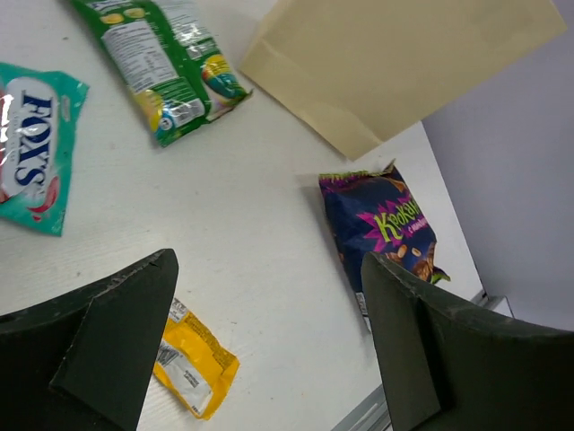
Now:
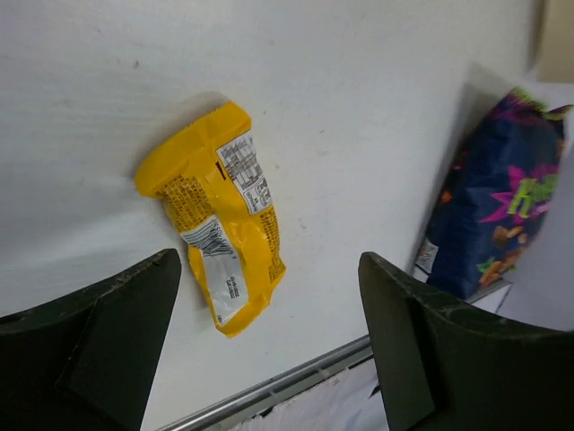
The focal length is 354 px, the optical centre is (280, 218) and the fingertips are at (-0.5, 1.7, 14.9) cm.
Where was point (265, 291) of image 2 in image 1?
[221, 375]
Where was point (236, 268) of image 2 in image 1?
[186, 363]
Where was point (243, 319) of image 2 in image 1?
[214, 403]
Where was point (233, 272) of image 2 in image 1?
[185, 367]
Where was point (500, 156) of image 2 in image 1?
[346, 212]
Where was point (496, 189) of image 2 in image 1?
[364, 232]
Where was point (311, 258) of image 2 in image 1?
[257, 342]
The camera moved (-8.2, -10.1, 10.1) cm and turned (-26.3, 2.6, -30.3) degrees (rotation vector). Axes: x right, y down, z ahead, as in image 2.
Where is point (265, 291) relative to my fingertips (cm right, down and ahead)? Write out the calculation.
Match in image 1: (221, 375)
Lens distortion: small
Without the rotation = (221, 375) rotated by (26.3, -2.6, 30.3) degrees = (183, 160)
Parallax in y = 160 - 291 = -131 px
Pixels from centre = 160 - 218 = -58 px
Depth = (focal length * move down - pixels from centre * move ahead) / parallax = (354 * (-10.1) - (-58) * 10.1) / (-131) = (-3575.4 - (-585.8)) / (-131) = -2989.6 / (-131) = 22.8 cm
Right of the camera = (x - centre x) * depth / focal length = (265 - 280) * 22.8 / 354 = -1.0 cm
Down from the camera = (y - centre y) * depth / focal length = (291 - 218) * 22.8 / 354 = 4.7 cm
Offset = (right, down, depth) - fingertips = (-1.0, 4.7, 22.8) - (-0.5, 1.7, 14.9) = (-0.5, 3.0, 7.9) cm
If I closed now, would that point be between the fingertips? no
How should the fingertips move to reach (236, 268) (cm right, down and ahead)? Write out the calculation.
Match in image 1: (186, 363)
Lens distortion: small
Without the rotation = (186, 363) rotated by (26.3, -2.6, 30.3) degrees = (156, 133)
Parallax in y = 133 - 268 = -135 px
Pixels from centre = 133 - 218 = -85 px
Depth = (focal length * move down - pixels from centre * move ahead) / parallax = (354 * (-10.1) - (-85) * 10.1) / (-135) = (-3575.4 - (-858.5)) / (-135) = -2716.9 / (-135) = 20.1 cm
Right of the camera = (x - centre x) * depth / focal length = (236 - 280) * 20.1 / 354 = -2.5 cm
Down from the camera = (y - centre y) * depth / focal length = (268 - 218) * 20.1 / 354 = 2.8 cm
Offset = (right, down, depth) - fingertips = (-2.5, 2.8, 20.1) - (-0.5, 1.7, 14.9) = (-2.0, 1.1, 5.2) cm
If I closed now, would that point be between the fingertips? no
